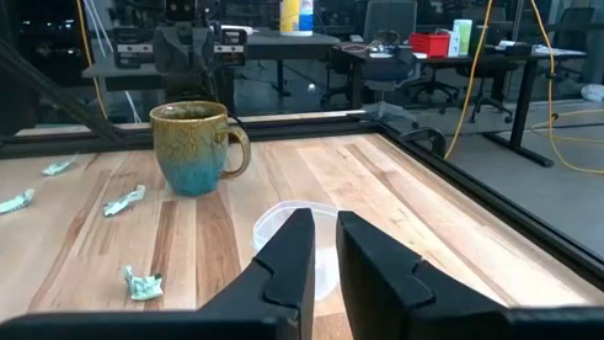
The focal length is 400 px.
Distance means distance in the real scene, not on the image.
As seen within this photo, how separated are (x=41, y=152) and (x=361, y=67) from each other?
2.287m

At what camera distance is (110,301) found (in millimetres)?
352

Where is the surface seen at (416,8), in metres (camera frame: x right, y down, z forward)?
(0.960, -1.363, 3.310)

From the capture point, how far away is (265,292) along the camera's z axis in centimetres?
6.2

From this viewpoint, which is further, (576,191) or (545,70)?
(545,70)

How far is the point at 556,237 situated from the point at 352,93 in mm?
2574

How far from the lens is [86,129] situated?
0.769 metres

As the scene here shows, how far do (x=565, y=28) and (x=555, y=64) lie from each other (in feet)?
4.977

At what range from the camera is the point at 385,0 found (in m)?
3.296

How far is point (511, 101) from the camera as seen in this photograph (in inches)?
149.82

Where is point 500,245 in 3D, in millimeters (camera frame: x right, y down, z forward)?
(217, 83, 442)

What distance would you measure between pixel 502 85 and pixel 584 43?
1348 millimetres

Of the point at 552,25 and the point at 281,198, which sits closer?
the point at 281,198

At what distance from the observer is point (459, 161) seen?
9.643 feet

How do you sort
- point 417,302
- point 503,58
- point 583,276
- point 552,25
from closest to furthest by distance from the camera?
point 417,302 → point 583,276 → point 503,58 → point 552,25

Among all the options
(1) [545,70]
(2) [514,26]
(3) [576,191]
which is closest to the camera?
(3) [576,191]

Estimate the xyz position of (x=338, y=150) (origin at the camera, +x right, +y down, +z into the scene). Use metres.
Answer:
(0.066, -0.035, 0.719)

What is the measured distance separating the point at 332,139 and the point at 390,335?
2.356 feet

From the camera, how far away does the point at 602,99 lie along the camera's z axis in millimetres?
4329

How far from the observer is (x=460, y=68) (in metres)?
2.744

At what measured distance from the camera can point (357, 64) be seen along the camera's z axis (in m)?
2.724

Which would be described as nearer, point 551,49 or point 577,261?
point 577,261

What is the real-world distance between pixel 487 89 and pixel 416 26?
0.946 metres
